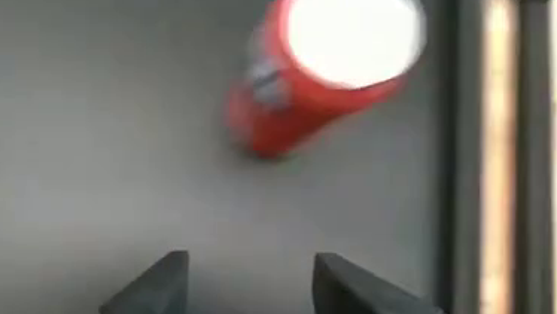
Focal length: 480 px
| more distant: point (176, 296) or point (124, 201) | Point (124, 201). |
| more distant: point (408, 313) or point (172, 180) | Point (172, 180). |
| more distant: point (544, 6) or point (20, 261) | Point (544, 6). |
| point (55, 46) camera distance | 296 millimeters. |
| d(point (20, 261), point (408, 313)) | 255 millimeters. |
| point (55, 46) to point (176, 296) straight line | 267 millimeters. |
